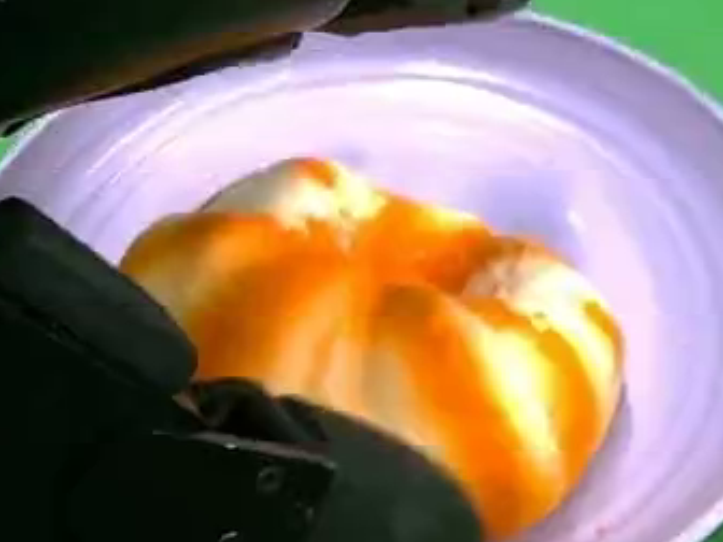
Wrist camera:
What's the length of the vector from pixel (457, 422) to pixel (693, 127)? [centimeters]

12.4 centimeters

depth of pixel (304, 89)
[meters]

0.261 meters

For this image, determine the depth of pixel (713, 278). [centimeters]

20.3 centimeters

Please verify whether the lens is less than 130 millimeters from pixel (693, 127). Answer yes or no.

No

